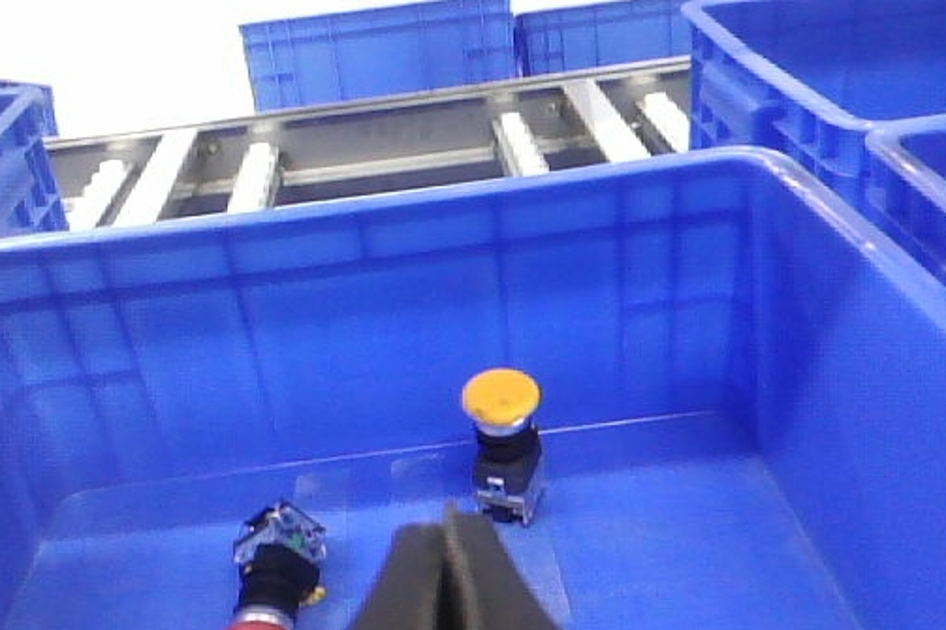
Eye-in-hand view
Input: Imagine arms parked at each side of the frame. Which arm, left or right, would need to stretch less to reach the blue bin at pixel 777,540?
Output: Right.
Input: A card covers exactly one half of the image, right or left. Which half must it be if the part of the blue bin at pixel 777,540 is hidden?
Output: Right.
